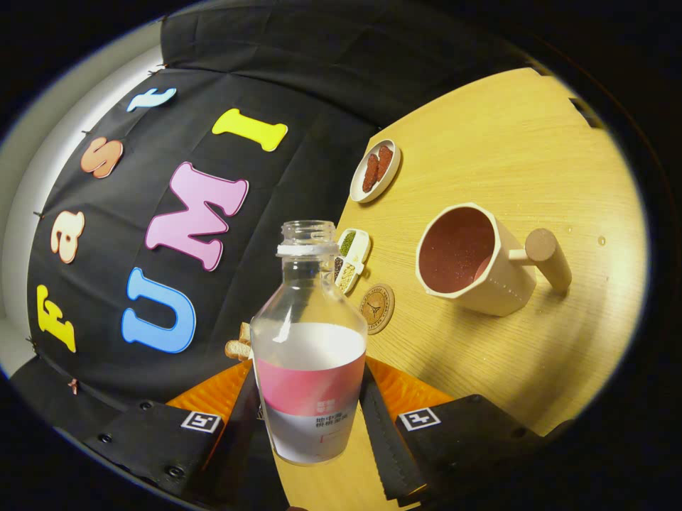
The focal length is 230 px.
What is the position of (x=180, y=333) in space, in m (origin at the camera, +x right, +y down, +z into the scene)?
(-0.516, 0.293, 0.587)

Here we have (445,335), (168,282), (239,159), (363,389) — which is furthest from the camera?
(239,159)

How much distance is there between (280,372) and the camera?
91mm

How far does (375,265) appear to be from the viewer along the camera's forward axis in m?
0.464

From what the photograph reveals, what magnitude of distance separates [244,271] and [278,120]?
0.680 m

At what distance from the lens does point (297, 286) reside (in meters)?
0.110

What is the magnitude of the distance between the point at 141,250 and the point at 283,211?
0.514 metres

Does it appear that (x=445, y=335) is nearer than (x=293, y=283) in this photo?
No

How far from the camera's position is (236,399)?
82 mm

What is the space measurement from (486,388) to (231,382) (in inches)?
9.52

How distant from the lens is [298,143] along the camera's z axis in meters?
0.768

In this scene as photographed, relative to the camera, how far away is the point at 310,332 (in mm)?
97

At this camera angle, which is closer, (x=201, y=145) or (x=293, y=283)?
(x=293, y=283)

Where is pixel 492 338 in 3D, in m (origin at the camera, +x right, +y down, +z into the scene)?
(0.170, 0.099, 0.201)

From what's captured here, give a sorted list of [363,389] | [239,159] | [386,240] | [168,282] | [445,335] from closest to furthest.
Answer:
[363,389], [445,335], [386,240], [168,282], [239,159]

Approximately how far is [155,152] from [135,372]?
0.966 meters

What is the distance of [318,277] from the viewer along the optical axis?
11.2 centimetres

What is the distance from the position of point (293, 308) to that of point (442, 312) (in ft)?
0.787

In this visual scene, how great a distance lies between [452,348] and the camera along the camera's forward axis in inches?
9.21

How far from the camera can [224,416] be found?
66 mm

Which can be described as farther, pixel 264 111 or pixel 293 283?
pixel 264 111

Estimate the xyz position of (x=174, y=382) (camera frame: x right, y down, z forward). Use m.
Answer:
(-0.581, 0.523, 0.550)

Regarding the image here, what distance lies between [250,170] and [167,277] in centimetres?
49.6
